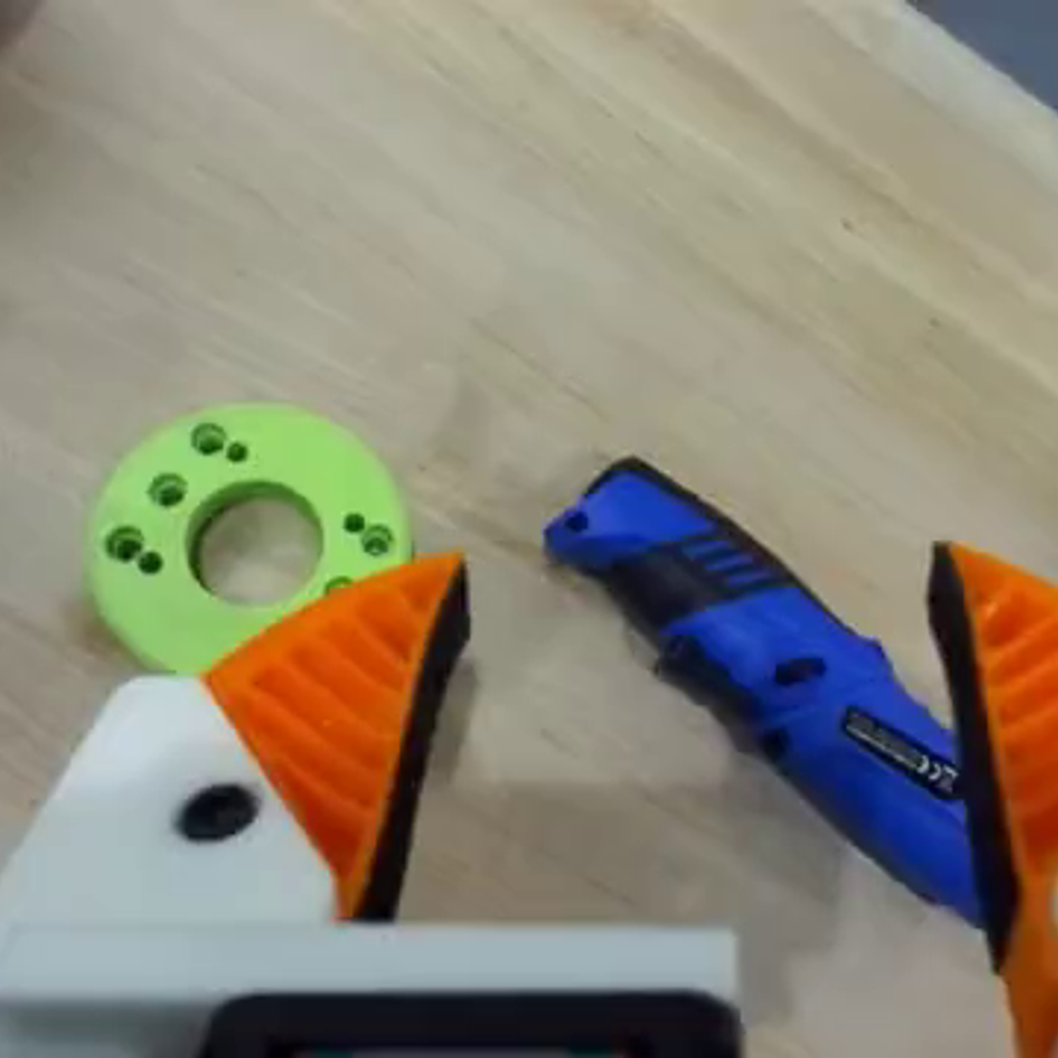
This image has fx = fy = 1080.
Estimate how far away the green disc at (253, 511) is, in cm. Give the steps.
Real size ~ 8.6 cm
Opposite edges: (96, 597), (369, 448)
Apparent size = sqrt((369 - 96)**2 + (597 - 448)**2) = 311 px
Depth = focal length * real size / apparent size = 1080 * 8.6 / 311 = 29.9 cm
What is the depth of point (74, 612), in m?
0.314
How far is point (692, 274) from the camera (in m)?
0.409
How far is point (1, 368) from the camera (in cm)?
32.5
